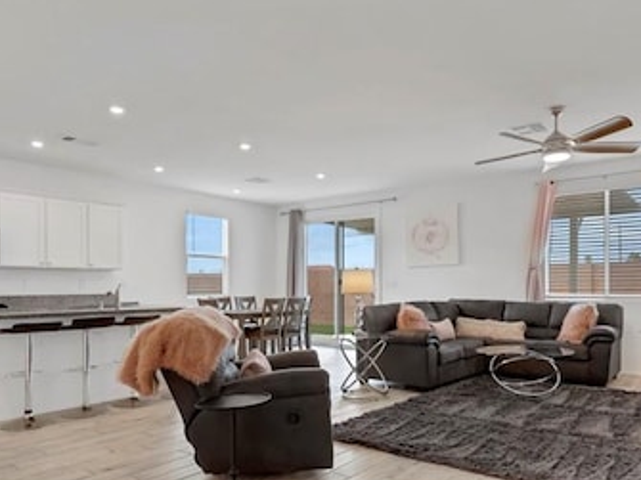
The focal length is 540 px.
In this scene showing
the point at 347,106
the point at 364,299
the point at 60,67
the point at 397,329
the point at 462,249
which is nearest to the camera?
the point at 60,67

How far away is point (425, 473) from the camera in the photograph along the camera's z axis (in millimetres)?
3138

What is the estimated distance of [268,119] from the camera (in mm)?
5146

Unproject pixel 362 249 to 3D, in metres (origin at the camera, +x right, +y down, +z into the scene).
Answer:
(0.76, 0.19, 9.41)

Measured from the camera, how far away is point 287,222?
33.4 feet

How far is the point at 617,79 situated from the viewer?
4077 millimetres

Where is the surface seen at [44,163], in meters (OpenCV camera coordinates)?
(-3.43, -0.94, 6.91)

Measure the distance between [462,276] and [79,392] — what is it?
5400 mm

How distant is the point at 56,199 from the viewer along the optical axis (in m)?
7.05

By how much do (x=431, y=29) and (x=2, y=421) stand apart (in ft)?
14.8

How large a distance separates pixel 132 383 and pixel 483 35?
2.91 metres

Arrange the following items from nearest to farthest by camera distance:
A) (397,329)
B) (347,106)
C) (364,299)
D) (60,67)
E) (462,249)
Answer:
(60,67) < (347,106) < (397,329) < (462,249) < (364,299)

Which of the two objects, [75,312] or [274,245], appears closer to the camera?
[75,312]

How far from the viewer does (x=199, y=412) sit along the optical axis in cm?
301

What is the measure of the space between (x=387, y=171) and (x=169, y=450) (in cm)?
488

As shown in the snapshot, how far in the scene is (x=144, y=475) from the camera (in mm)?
3208

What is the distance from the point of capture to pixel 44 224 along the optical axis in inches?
271

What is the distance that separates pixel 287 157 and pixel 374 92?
2.35 meters

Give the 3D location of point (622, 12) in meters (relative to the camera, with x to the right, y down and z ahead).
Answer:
(1.73, -1.29, 3.10)

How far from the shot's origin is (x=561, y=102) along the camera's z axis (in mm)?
4558

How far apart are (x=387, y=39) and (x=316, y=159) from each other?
3279 mm

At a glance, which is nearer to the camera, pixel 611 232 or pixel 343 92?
pixel 343 92

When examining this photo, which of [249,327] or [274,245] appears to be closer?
[249,327]
